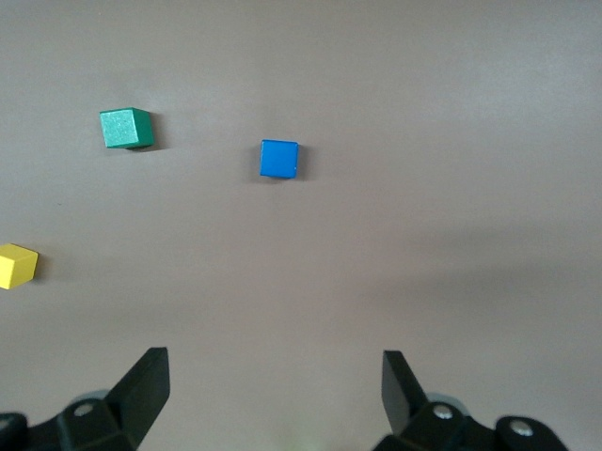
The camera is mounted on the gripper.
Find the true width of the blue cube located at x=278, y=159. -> 50 mm
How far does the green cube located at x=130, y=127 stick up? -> 48 mm
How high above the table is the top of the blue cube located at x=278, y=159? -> 54 mm
